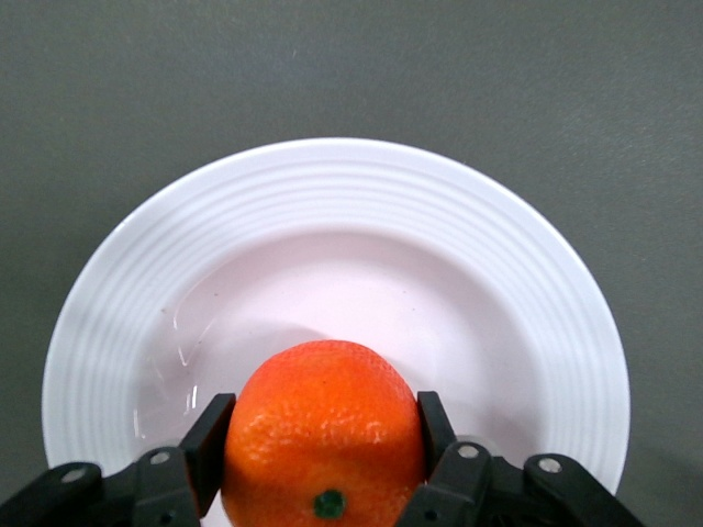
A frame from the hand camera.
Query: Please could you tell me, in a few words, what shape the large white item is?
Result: Round, with a ridged rim.
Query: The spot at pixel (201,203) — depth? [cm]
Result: 14.6
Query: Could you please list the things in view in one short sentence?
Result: There is an orange fruit, a white plate, a grey surface and a pair of black gripper fingers.
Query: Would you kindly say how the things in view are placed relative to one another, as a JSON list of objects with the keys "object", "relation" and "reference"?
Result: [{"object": "orange fruit", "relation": "between", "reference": "black gripper fingers"}, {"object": "white plate", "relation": "on", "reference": "grey surface"}]
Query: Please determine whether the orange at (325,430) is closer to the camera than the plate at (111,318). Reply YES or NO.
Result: YES
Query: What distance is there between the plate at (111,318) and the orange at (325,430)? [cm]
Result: 9.1
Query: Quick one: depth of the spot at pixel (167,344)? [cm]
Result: 16.4
